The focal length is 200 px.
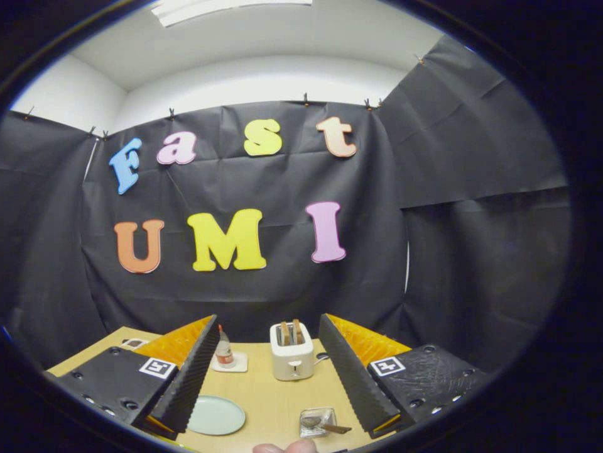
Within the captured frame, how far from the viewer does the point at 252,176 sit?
88.7 cm

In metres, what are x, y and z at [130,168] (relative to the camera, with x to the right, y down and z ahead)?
(-0.932, -0.391, 0.782)

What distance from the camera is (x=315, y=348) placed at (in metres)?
0.664

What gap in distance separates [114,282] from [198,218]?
0.665m

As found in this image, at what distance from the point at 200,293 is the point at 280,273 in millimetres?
388

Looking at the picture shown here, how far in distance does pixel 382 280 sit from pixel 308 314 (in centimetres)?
39.4

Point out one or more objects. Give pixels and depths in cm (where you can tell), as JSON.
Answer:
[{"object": "white coaster", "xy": [239, 363], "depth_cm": 53.8}, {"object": "white toaster", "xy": [292, 358], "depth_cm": 43.1}, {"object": "wooden table", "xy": [265, 390]}, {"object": "wire cutlery holder", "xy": [317, 421]}, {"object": "pale round plate", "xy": [215, 415]}]

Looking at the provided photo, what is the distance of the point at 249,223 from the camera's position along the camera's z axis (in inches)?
34.21

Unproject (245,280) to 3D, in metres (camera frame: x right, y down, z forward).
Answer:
(-0.239, 0.271, 0.837)

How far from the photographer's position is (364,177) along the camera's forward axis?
92.4cm

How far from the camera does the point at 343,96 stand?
1008 mm

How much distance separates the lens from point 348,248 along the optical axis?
35.62 inches

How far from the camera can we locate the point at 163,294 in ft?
2.455

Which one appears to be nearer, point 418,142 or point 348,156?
point 418,142

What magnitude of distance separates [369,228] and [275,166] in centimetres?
54.9

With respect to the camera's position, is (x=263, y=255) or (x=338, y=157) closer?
(x=263, y=255)

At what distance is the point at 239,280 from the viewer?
83.3cm

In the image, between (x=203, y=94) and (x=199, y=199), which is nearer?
(x=199, y=199)
